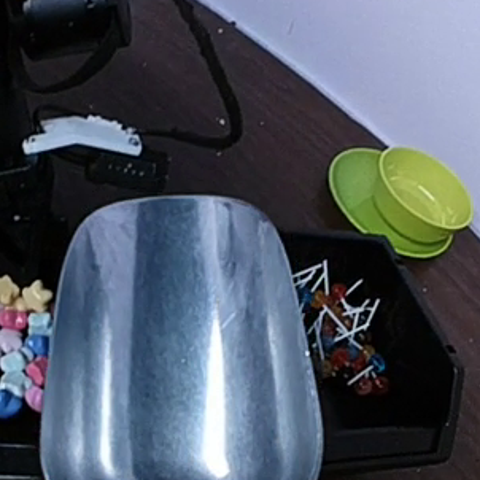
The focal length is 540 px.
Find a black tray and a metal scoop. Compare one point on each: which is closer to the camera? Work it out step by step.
Black tray: at (399, 429), depth ~ 32.1 cm
Metal scoop: at (185, 433), depth ~ 12.5 cm
Compare the depths: 12.5 < 32.1
Closer to the camera: metal scoop
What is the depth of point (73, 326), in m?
0.13
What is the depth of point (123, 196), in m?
0.47
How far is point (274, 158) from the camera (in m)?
0.55
